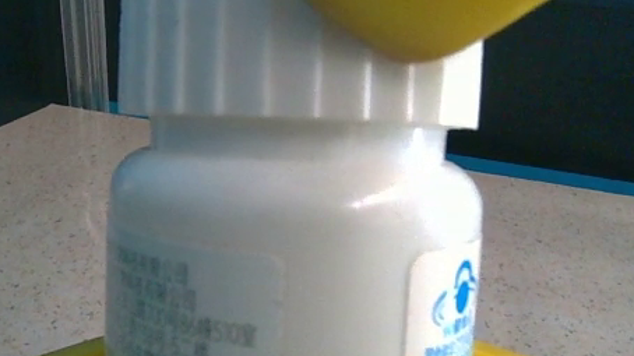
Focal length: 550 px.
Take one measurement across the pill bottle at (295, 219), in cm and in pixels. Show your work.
Physical size: about 3.9 cm
Opposite edges: (108, 217), (482, 221)
Apparent size = sqrt((482 - 108)^2 + (221 - 217)^2) = 374 px
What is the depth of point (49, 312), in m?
0.322
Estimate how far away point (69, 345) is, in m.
0.299
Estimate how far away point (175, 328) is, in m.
0.049
